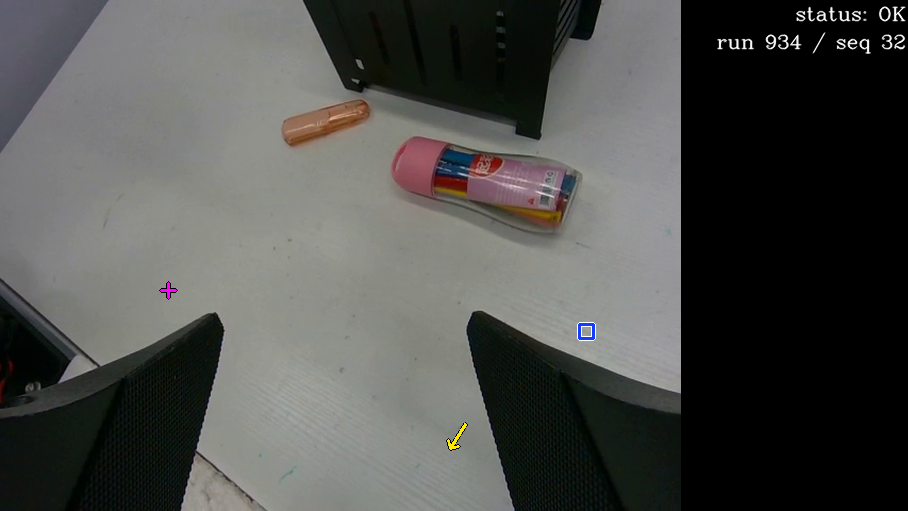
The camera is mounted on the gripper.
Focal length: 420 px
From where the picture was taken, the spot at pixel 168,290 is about 0.396 meters away.
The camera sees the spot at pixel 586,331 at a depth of 0.273 meters.
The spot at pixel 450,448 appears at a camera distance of 0.277 meters.
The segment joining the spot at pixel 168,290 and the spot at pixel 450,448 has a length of 0.284 meters.
